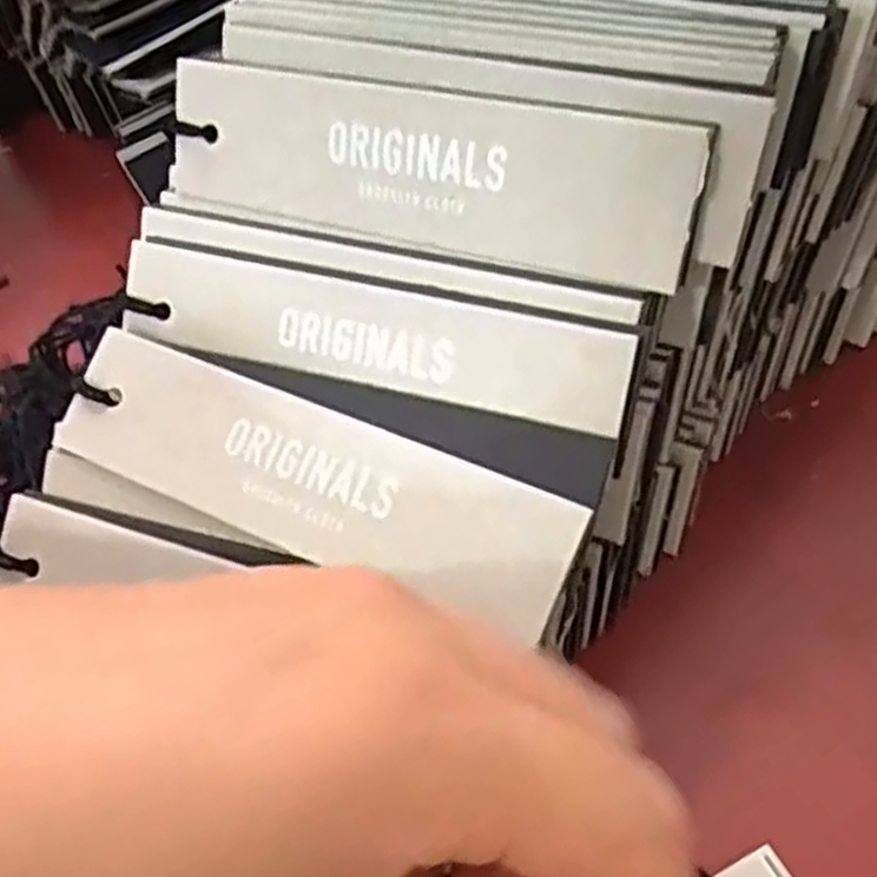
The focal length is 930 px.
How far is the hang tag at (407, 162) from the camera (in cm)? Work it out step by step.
Edges: (177, 139), (697, 210)
Actual span: about 11.4 cm
Span in pixels = sqrt((697 - 177)^2 + (210 - 139)^2) = 525 px
Depth = focal length * actual span / span in pixels = 930 * 11.4 / 525 = 20.2 cm
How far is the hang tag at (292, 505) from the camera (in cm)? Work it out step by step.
Edges: (77, 399), (563, 586)
Actual span: about 11.4 cm
Span in pixels = sqrt((563 - 77)^2 + (586 - 399)^2) = 521 px
Depth = focal length * actual span / span in pixels = 930 * 11.4 / 521 = 20.3 cm
